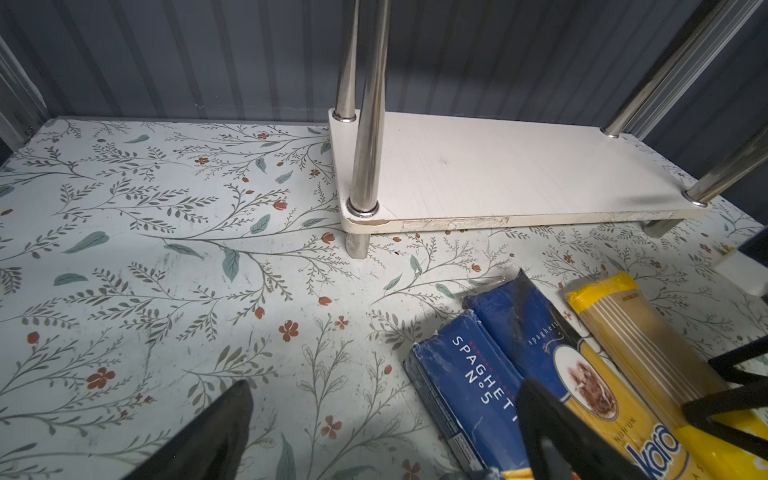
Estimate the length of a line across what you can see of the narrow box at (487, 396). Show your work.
True size ≈ 7.4 cm
Opposite edges: (437, 427), (522, 376)
Size in the image = sqrt((522 - 437)^2 + (427 - 376)^2) = 99 px
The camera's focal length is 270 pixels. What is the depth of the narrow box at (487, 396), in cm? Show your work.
Depth = focal length * true size / size in the image = 270 * 7.4 / 99 = 20.2 cm
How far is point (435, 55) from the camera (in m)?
0.47
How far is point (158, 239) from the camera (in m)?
0.27
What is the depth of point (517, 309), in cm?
25.5
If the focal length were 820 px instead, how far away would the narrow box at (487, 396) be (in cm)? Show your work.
Depth = focal length * true size / size in the image = 820 * 7.4 / 99 = 61.3 cm
